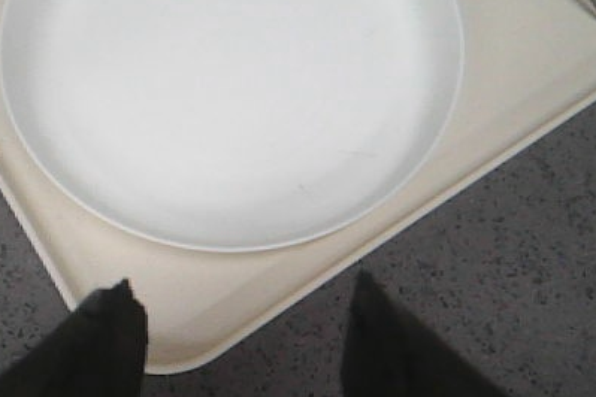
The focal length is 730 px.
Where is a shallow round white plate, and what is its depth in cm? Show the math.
Pixel: (230, 47)
Edge pixels: (0, 52), (462, 52)
Span in the image = 462 − 0 = 462 px
Physical span ≈ 18.5 cm
Distance from the camera = focal length × physical span ÷ span in the image = 730 × 18.5 ÷ 462 = 29.2 cm
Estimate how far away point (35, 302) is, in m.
0.270
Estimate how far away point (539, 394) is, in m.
0.259
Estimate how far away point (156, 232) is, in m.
0.272
